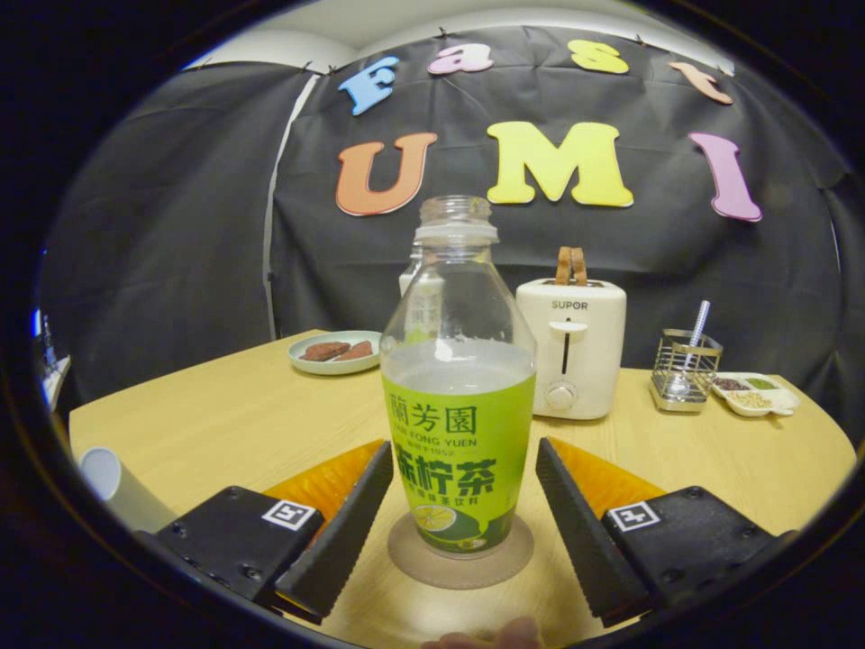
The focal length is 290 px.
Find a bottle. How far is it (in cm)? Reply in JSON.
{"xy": [459, 363], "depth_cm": 10.8}
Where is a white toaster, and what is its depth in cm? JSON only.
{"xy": [575, 314], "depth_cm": 29.3}
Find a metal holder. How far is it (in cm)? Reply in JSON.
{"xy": [687, 357], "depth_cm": 30.9}
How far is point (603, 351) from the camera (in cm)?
29.4
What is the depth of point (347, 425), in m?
0.316
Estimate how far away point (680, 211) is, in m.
0.448
